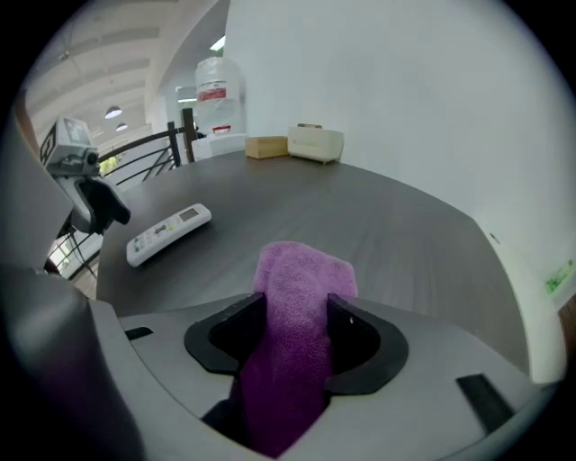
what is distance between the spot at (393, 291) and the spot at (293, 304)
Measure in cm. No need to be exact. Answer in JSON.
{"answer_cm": 12}
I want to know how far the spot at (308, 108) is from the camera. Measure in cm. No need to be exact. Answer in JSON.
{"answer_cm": 51}
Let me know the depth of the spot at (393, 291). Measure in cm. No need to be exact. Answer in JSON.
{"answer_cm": 12}
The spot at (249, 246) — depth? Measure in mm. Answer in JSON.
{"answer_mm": 161}
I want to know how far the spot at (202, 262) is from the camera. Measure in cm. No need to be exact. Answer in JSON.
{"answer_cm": 14}
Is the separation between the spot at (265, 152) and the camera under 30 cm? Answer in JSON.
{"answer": false}
